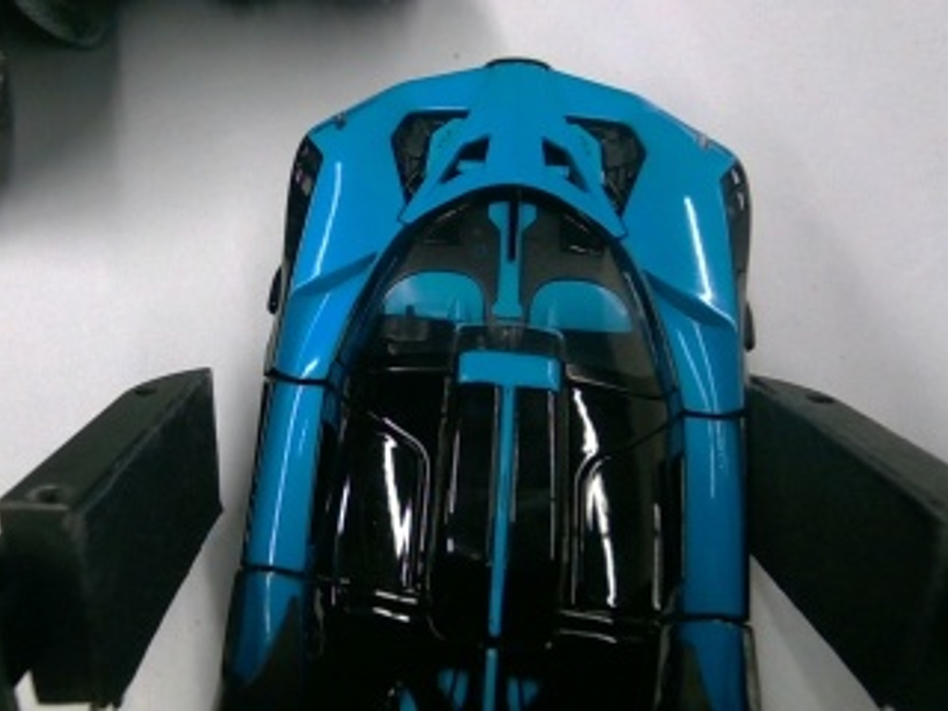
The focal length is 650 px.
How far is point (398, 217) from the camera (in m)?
0.088
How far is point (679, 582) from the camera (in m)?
0.068
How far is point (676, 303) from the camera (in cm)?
8.1
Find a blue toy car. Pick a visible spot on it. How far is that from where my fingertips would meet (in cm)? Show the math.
Where the fingertips would meet: at (455, 393), depth ≈ 11.2 cm
Blue toy car: at (496, 561), depth ≈ 6.4 cm
Forward = object depth - fingertip depth = 6.4 - 11.2 = -4.8 cm
Right of the fingertips ≈ 0.0 cm
Down from the fingertips ≈ 1.4 cm
Total distance = √(forward² + right² + down²) = √((-4.8)² + 0.0² + 1.4²) = 5.0 cm
